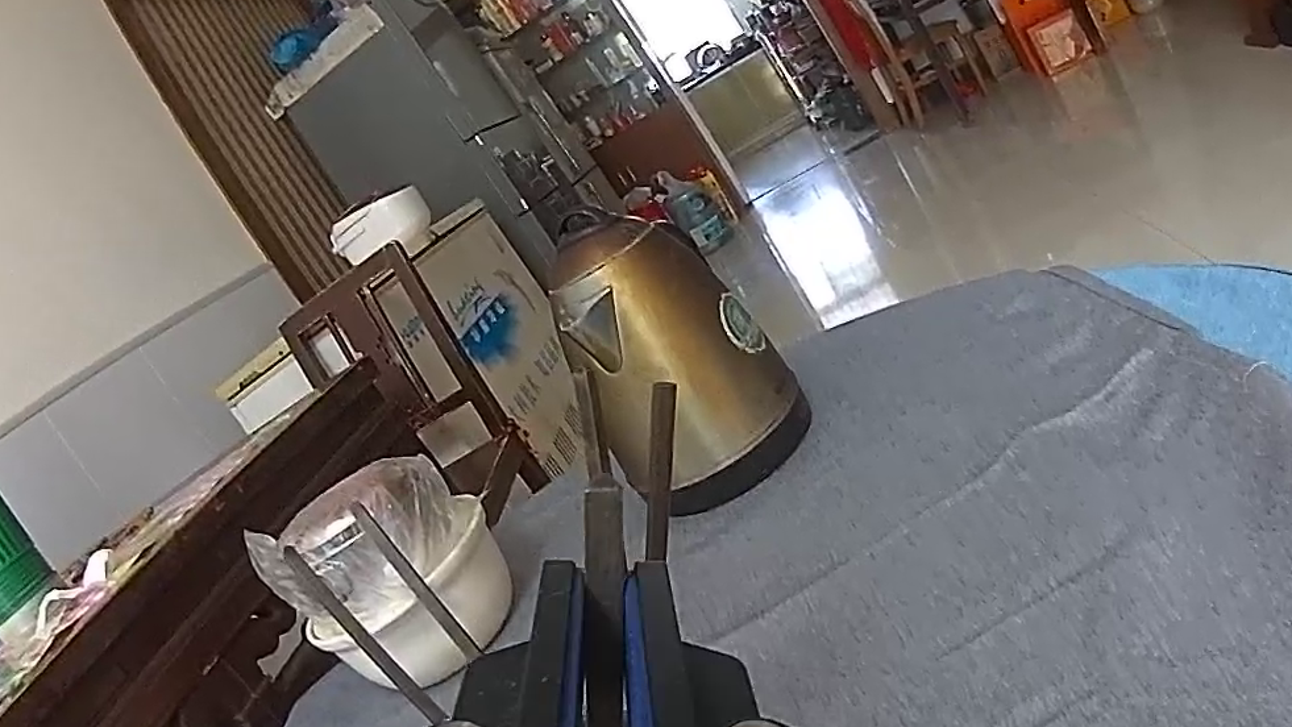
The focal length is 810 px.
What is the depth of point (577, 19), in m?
3.90
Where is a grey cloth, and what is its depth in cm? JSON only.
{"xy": [1059, 548], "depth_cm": 30.8}
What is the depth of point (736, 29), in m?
3.94
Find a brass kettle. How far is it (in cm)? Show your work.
Pixel: (643, 311)
Edges: (586, 231), (749, 488)
Apparent size = √((749 - 586)² + (488 - 231)²) = 304 px
Physical size ≈ 20.3 cm
Depth = focal length · physical size / apparent size = 810 · 20.3 / 304 = 54.1 cm
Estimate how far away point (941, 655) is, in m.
0.31
